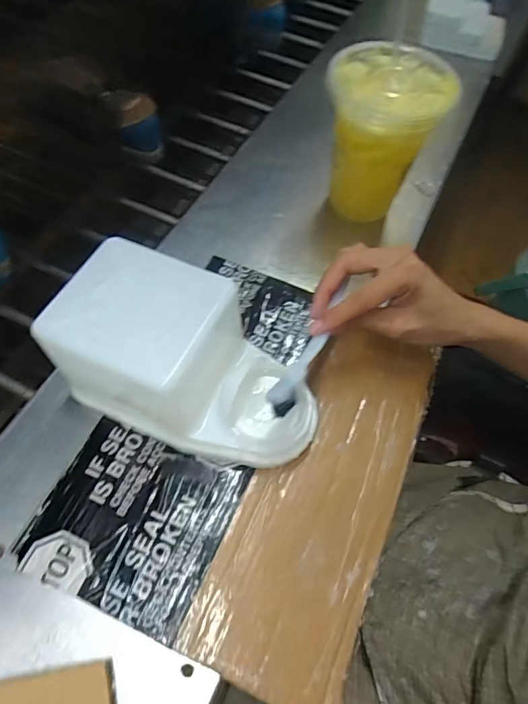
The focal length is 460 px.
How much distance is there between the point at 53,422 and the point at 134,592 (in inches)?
6.01

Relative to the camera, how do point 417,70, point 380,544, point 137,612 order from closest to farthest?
point 137,612 → point 380,544 → point 417,70

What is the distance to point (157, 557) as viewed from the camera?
0.326 metres

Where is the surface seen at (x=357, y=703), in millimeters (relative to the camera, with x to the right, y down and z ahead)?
(75, 281, 370)

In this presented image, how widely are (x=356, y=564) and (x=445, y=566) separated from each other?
0.132m

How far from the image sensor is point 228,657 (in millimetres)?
300

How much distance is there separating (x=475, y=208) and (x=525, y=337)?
4.064ft

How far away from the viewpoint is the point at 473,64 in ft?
2.239

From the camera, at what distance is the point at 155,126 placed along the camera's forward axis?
23.05 inches

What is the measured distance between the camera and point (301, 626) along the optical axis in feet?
1.023

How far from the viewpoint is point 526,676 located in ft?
1.092

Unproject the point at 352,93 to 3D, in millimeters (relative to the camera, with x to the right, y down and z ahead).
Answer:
(77, -225, 403)

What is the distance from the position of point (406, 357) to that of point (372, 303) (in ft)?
0.322

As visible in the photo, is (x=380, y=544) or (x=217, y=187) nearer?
(x=380, y=544)

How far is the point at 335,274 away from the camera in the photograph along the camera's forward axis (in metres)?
0.364

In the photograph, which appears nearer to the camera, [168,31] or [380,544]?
[380,544]

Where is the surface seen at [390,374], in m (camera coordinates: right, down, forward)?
(0.113, 0.020, 0.413)

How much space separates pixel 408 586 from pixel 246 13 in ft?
2.785

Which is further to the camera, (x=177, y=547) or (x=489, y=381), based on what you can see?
(x=489, y=381)

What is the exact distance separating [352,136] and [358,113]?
0.021m

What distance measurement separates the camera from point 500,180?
59.28 inches

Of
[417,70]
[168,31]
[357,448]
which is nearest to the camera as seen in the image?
[357,448]

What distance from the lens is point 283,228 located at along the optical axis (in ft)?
1.652
